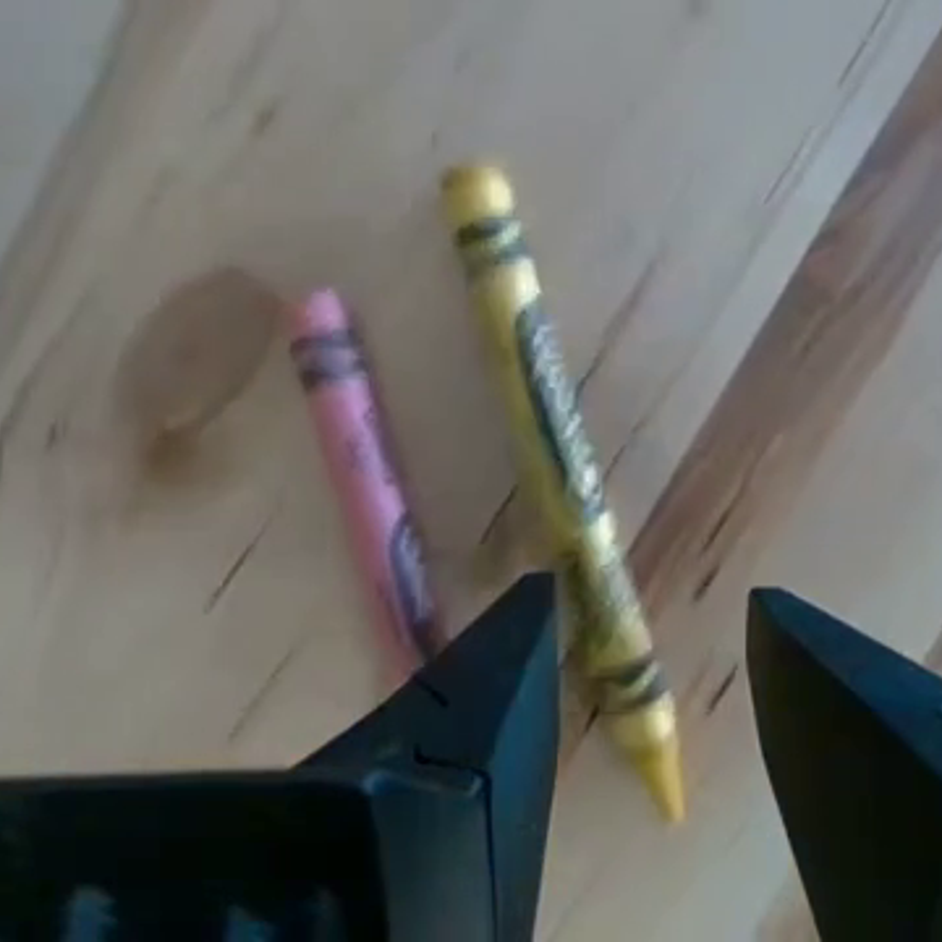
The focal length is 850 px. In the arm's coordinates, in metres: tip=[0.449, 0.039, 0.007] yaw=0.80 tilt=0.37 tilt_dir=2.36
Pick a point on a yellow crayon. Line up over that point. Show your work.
Yellow crayon: at (553, 446)
Spot straight below the gripper: (667, 603)
Gap right in the image ~ -0.017 m
Gap up in the image ~ 0.023 m
Image right, in the arm's axes = (cos(yaw), sin(yaw)) = (cos(0.80), sin(0.80)) = (0.697, 0.717)
Image up, in the arm's axes = (-sin(yaw), cos(yaw)) = (-0.717, 0.697)
Move = gap right * image right + gap up * image up = -0.017 * (0.697, 0.717) + 0.023 * (-0.717, 0.697) = (-0.028, 0.004) m
New position = tip + move = (0.449, 0.039) + (-0.028, 0.004) = (0.421, 0.043) m
Distance to move = sqrt((-0.028)**2 + 0.004**2) = 0.028 m
Lined up before moving (within 0.02 m)? 0.028 >= 0.02, so no
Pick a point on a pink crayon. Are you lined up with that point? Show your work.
Pink crayon: at (325, 349)
Spot straight below the gripper: (667, 603)
Gap right in the image ~ -0.048 m
Gap up in the image ~ 0.036 m
Image right, in the arm's axes = (cos(yaw), sin(yaw)) = (cos(0.80), sin(0.80)) = (0.697, 0.717)
Image up, in the arm's axes = (-sin(yaw), cos(yaw)) = (-0.717, 0.697)
Move = gap right * image right + gap up * image up = -0.048 * (0.697, 0.717) + 0.036 * (-0.717, 0.697) = (-0.059, -0.009) m
New position = tip + move = (0.449, 0.039) + (-0.059, -0.009) = (0.390, 0.030) m
Distance to move = sqrt((-0.059)**2 + (-0.009)**2) = 0.060 m
Lined up (within 0.02 m)? 0.060 >= 0.02, so no
